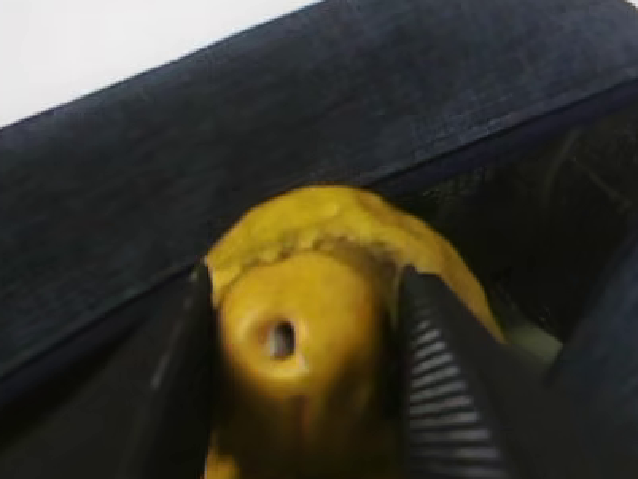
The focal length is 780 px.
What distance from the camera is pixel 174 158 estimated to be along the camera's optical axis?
0.167 metres

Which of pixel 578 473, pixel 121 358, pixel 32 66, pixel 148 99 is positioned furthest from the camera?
pixel 32 66

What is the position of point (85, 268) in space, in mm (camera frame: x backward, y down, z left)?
(-169, 6, 50)

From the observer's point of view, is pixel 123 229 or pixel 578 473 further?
pixel 123 229

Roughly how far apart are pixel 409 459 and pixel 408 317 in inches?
0.77

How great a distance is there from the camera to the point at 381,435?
109mm

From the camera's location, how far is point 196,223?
0.170 metres

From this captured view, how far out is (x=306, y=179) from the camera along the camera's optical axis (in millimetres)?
169

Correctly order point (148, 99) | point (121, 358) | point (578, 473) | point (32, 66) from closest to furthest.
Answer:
point (578, 473), point (121, 358), point (148, 99), point (32, 66)

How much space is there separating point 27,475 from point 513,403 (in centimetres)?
4.8

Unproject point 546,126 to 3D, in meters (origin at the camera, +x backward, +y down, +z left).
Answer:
(-0.169, -0.025, -0.049)

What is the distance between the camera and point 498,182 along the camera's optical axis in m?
0.240

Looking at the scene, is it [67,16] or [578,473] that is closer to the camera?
[578,473]

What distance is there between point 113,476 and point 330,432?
3.9 centimetres

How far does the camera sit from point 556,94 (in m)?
0.168

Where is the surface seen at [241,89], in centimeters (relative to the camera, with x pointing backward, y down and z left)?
(-16.6, -3.2, 1.7)

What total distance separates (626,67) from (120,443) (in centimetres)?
13.8

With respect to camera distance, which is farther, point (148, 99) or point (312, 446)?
point (148, 99)

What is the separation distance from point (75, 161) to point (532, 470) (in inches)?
4.84

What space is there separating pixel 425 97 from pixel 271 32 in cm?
3.7

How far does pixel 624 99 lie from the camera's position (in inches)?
6.69

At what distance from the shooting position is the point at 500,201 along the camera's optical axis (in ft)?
0.803

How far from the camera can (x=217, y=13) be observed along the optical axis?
0.538 m
